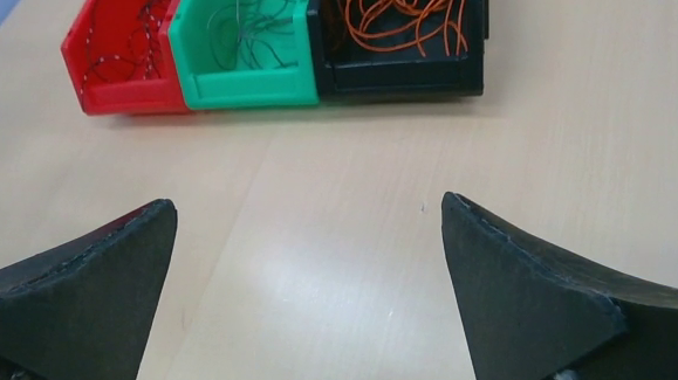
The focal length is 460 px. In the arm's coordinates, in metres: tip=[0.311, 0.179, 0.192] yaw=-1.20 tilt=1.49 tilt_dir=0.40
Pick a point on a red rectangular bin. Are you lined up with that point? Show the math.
Red rectangular bin: at (116, 45)
Spot straight below the gripper: (405, 328)
Error right in the picture ≈ -0.244 m
Error up in the picture ≈ 0.276 m
Picture right, in the arm's axes = (cos(yaw), sin(yaw)) = (cos(-1.20), sin(-1.20)) = (0.362, -0.932)
Picture up, in the arm's axes = (-sin(yaw), cos(yaw)) = (0.932, 0.362)
Move = error right × picture right + error up × picture up = -0.244 × (0.362, -0.932) + 0.276 × (0.932, 0.362) = (0.169, 0.327) m
Goal = tip + move = (0.311, 0.179) + (0.169, 0.327) = (0.480, 0.506) m
Length of the move = √(0.169² + 0.327²) = 0.368 m
Lined up (within 0.02 m)? 0.368 ≥ 0.02, so no
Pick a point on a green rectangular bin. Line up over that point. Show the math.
Green rectangular bin: at (239, 28)
Spot straight below the gripper: (405, 328)
Error right in the picture ≈ -0.126 m
Error up in the picture ≈ 0.286 m
Picture right, in the arm's axes = (cos(yaw), sin(yaw)) = (cos(-1.20), sin(-1.20)) = (0.362, -0.932)
Picture up, in the arm's axes = (-sin(yaw), cos(yaw)) = (0.932, 0.362)
Move = error right × picture right + error up × picture up = -0.126 × (0.362, -0.932) + 0.286 × (0.932, 0.362) = (0.221, 0.221) m
Goal = tip + move = (0.311, 0.179) + (0.221, 0.221) = (0.532, 0.400) m
Length of the move = √(0.221² + 0.221²) = 0.313 m
Lined up before moving (within 0.02 m)? 0.313 ≥ 0.02, so no
